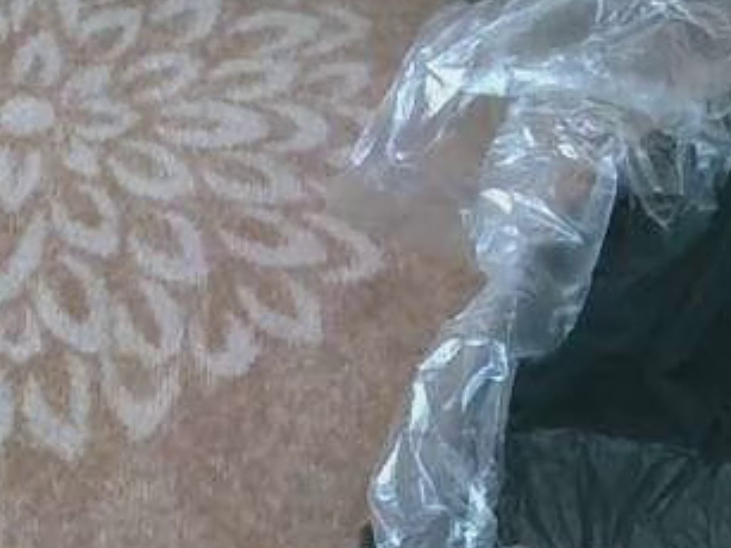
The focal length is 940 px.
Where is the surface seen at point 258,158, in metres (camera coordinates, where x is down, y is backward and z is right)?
(-0.068, -0.564, -0.064)

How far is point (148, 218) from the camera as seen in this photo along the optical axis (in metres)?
0.531

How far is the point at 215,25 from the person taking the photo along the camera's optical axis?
0.619 m

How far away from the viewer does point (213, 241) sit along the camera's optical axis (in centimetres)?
52.8

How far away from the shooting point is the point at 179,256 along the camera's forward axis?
520 millimetres

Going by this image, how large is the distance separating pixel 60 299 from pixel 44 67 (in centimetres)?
16.6

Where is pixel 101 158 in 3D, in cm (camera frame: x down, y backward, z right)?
(-6.7, -54.8, -15.3)

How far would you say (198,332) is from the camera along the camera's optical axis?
49.6 centimetres

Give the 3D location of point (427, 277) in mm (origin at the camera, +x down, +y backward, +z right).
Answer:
(2, -535, 35)

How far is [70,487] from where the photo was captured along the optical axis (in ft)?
1.451

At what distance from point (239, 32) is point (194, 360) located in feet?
0.791

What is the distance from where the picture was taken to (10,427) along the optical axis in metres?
0.454

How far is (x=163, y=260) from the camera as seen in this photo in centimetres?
51.7

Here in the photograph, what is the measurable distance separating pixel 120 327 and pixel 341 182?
0.160 metres

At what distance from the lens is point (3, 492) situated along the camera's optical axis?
1.432ft
